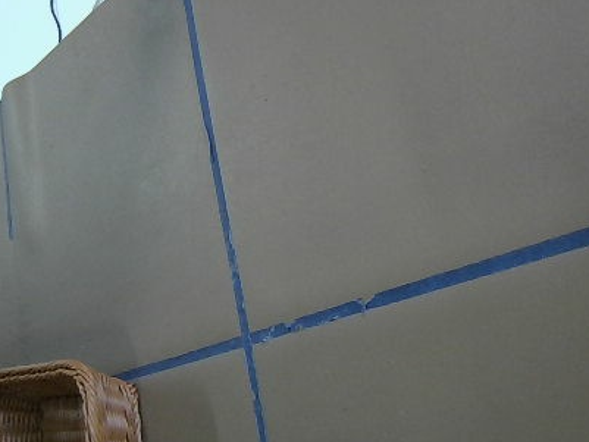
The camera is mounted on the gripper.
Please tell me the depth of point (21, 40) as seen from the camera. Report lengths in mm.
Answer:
I'd say 1130mm.
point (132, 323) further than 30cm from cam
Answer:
yes
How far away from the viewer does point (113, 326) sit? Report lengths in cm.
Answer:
I'd say 70.5cm.
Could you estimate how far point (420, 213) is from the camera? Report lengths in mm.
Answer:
It's about 453mm away.
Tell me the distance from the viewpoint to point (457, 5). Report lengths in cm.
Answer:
I'd estimate 44.1cm.
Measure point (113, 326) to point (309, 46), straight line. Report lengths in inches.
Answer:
Estimated: 14.1in.
